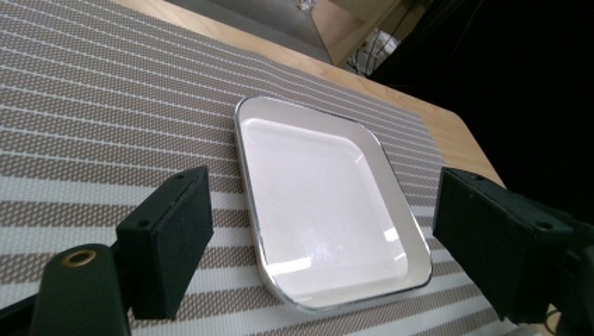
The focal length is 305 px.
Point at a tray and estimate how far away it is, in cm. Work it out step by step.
Location: (322, 211)
Opposite edges: (314, 108), (353, 302)
Size in pixels = √((353 - 314)² + (302 - 108)²) = 198 px
Real size ≈ 15.4 cm
Distance from the camera = focal length · real size / size in pixels = 305 · 15.4 / 198 = 23.7 cm
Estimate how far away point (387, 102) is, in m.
0.399
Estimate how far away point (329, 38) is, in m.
1.931
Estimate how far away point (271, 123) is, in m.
0.245
